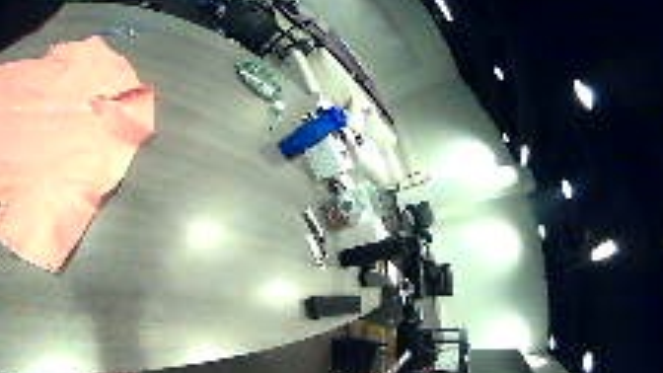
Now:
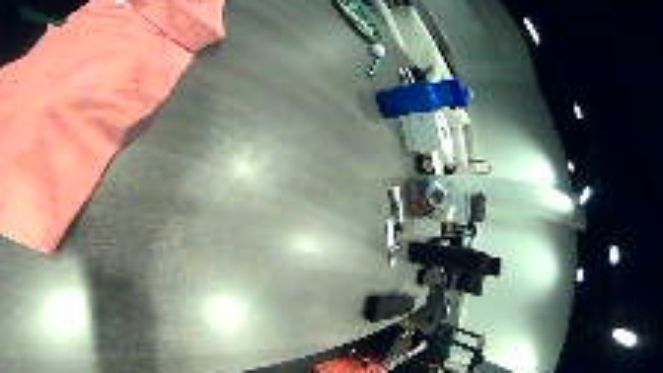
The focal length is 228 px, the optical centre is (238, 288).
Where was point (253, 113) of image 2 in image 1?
[185, 179]
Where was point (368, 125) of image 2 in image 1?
[277, 170]
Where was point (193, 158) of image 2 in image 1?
[151, 208]
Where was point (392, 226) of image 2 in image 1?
[314, 241]
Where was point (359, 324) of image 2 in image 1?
[307, 323]
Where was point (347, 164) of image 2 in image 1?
[260, 200]
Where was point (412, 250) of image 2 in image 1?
[342, 256]
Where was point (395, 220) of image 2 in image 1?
[315, 235]
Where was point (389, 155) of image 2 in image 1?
[301, 188]
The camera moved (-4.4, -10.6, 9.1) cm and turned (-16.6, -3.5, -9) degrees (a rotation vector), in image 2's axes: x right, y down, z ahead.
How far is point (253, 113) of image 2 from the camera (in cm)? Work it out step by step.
In image 1: (185, 179)
Lens distortion: too large to triangulate
Depth ≈ 18.9 cm
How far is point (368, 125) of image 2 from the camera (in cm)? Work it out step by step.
In image 1: (277, 170)
Lens distortion: too large to triangulate
Depth ≈ 26.2 cm
